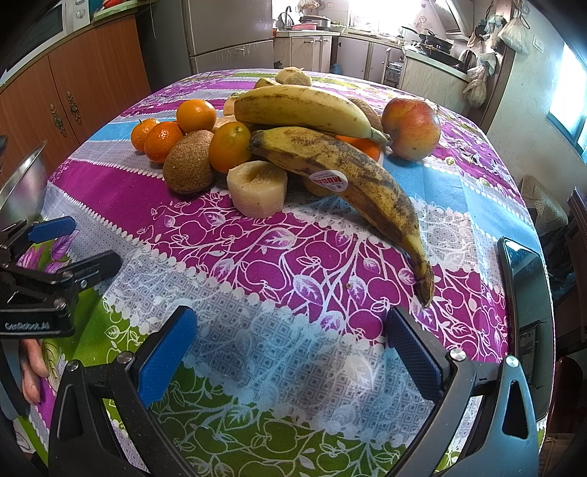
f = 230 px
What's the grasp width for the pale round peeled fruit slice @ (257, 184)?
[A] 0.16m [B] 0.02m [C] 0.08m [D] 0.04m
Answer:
[D]
